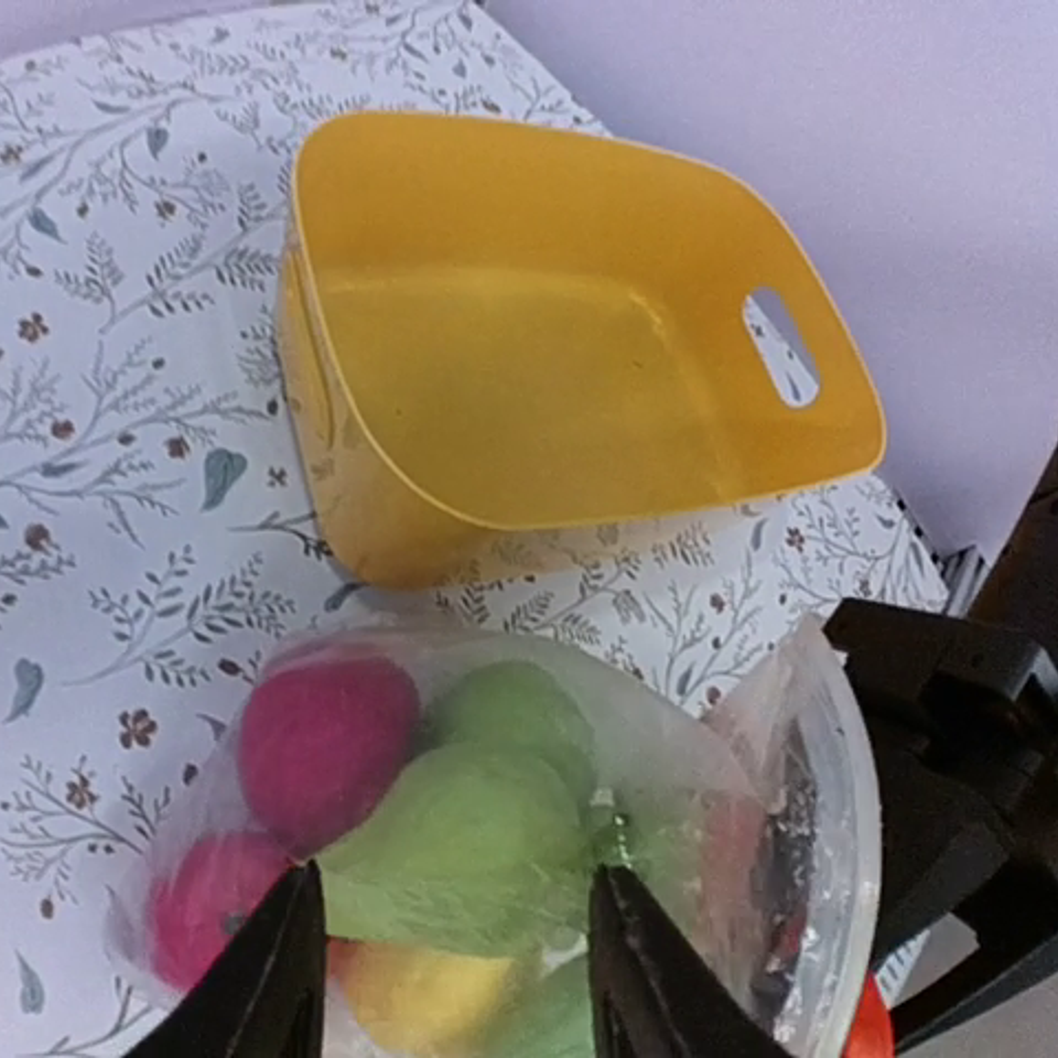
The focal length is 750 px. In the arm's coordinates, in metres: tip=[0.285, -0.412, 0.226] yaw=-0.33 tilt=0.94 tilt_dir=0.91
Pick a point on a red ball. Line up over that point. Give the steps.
Red ball: at (327, 726)
Going straight down, the gripper lands at: (237, 852)
Error right in the picture ~ 0.016 m
Error up in the picture ~ 0.043 m
Picture right, in the arm's axes = (cos(yaw), sin(yaw)) = (cos(-0.33), sin(-0.33)) = (0.946, -0.324)
Picture up, in the arm's axes = (-sin(yaw), cos(yaw)) = (0.324, 0.946)
Move = error right * picture right + error up * picture up = 0.016 * (0.946, -0.324) + 0.043 * (0.324, 0.946) = (0.029, 0.035) m
Goal = tip + move = (0.285, -0.412) + (0.029, 0.035) = (0.314, -0.377) m
Distance to move = sqrt(0.029**2 + 0.035**2) = 0.045 m
Lined up to begin with (within 0.02 m)? 0.045 >= 0.02, so no
